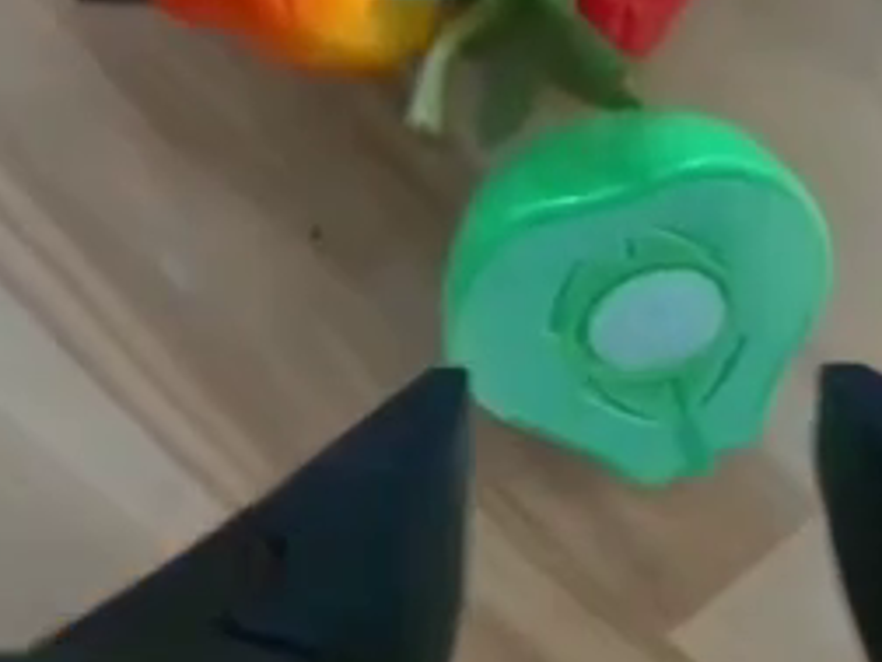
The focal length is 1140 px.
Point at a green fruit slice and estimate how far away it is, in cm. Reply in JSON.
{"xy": [638, 327], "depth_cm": 13.3}
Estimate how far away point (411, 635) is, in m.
0.078
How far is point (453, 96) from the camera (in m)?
0.133
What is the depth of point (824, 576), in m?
0.185
